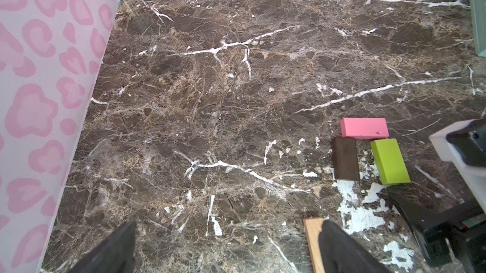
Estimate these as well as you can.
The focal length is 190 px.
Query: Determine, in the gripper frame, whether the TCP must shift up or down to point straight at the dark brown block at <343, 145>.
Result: down
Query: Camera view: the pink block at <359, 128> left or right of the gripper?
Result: right
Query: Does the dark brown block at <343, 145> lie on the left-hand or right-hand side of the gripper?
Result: right
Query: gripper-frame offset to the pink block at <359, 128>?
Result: 20.5 cm to the right, then 5.6 cm down, then 20.2 cm forward
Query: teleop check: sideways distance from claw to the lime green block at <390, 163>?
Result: 23.5 cm to the right
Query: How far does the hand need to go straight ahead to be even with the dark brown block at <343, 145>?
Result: ~18.6 cm
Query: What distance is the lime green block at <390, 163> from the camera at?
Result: ~27.9 cm
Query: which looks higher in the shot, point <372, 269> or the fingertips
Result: the fingertips
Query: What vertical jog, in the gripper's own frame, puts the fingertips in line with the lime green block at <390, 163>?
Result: 8.7 cm down
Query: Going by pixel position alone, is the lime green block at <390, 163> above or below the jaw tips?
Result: above
